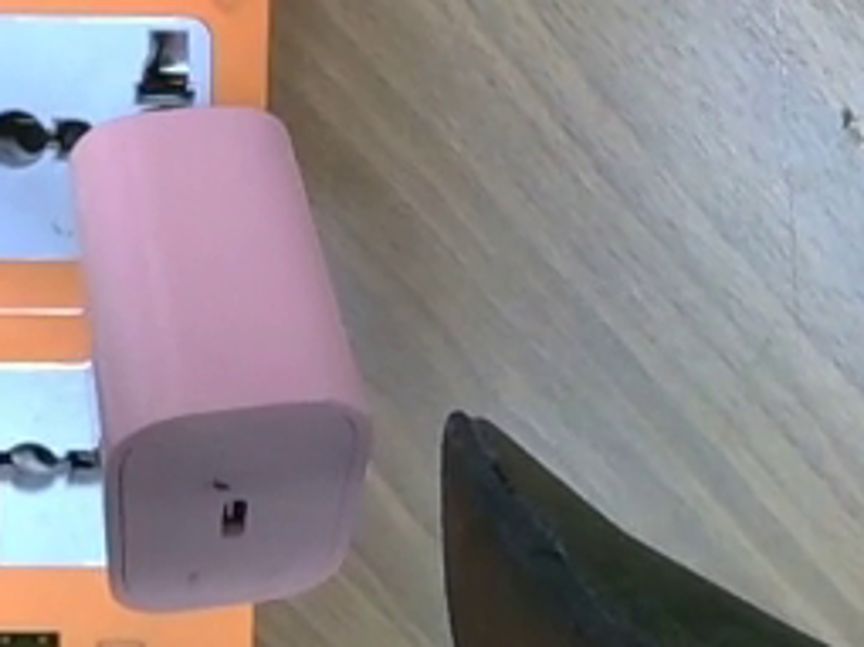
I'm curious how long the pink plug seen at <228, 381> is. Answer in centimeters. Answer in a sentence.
That's around 5.7 cm.
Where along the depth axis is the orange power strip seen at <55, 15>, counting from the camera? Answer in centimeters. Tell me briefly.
Roughly 16.8 cm from the viewpoint.
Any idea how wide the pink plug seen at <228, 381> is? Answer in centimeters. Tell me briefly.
Something like 2.7 cm.
